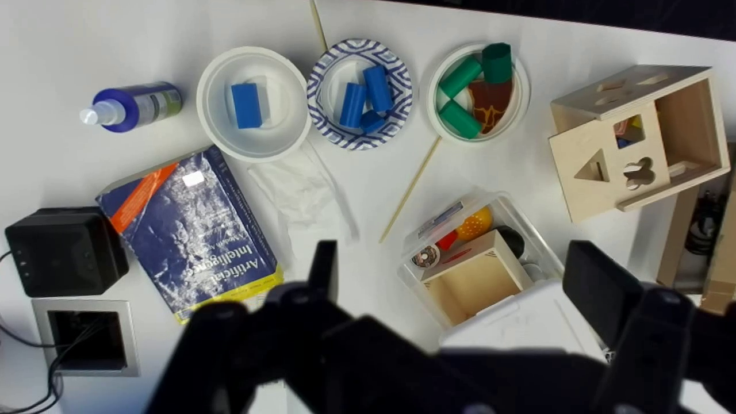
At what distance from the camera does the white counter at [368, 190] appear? ~68.2 cm
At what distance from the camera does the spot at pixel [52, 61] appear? ~59.7 cm
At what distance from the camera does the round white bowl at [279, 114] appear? ~62.4 cm
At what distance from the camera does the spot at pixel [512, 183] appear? ~69.0 cm
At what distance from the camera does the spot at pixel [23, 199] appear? ~65.9 cm
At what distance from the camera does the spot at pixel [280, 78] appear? ~60.7 cm
